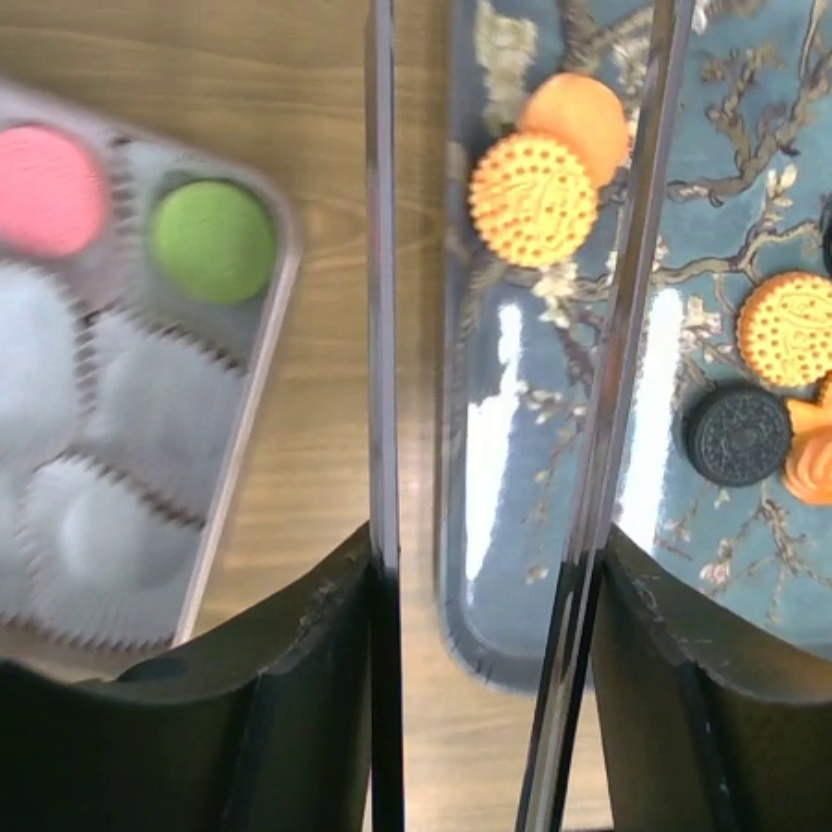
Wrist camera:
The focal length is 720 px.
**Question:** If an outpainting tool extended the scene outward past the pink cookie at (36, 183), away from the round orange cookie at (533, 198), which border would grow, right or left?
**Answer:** left

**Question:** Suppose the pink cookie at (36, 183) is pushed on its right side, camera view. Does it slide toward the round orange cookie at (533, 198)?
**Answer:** no

